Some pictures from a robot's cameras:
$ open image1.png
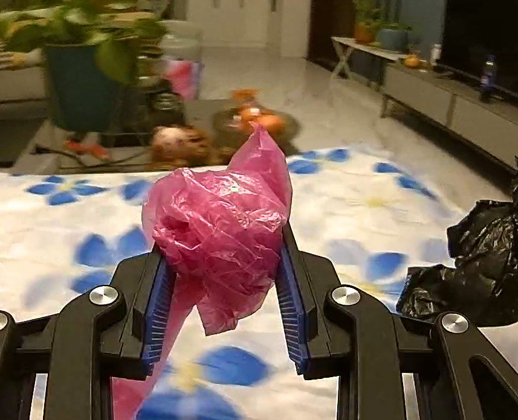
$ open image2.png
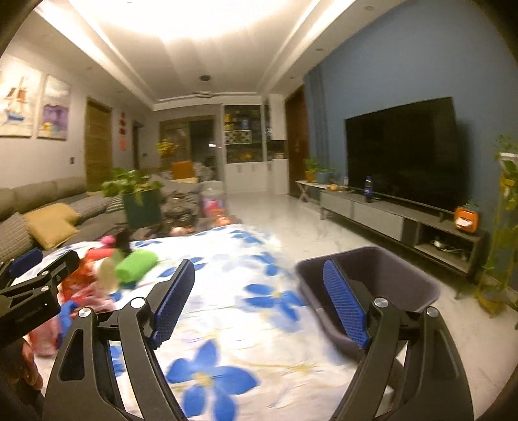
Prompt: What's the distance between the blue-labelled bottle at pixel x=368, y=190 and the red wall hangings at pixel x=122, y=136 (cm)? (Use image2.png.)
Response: 439.8

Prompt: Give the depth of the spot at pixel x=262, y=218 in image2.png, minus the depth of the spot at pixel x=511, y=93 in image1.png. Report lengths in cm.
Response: 126.9

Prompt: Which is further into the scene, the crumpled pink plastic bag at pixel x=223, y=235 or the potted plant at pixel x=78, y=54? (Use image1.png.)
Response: potted plant

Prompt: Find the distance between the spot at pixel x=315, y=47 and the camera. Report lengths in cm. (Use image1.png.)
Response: 408.9

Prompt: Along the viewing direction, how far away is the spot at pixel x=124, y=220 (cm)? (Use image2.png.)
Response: 154.6

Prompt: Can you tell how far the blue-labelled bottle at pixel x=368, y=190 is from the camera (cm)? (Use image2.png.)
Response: 158.9

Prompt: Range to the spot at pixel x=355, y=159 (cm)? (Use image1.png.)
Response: 48.8

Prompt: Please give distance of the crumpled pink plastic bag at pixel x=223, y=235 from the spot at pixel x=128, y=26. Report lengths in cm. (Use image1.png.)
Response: 52.2

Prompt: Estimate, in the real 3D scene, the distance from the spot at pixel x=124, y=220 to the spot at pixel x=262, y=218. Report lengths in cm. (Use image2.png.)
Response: 181.5

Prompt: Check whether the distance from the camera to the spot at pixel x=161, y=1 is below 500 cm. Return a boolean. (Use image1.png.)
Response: true

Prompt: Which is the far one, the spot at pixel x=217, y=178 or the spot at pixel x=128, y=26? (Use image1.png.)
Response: spot at pixel x=128, y=26

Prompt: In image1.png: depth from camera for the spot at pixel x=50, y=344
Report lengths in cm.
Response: 6.6

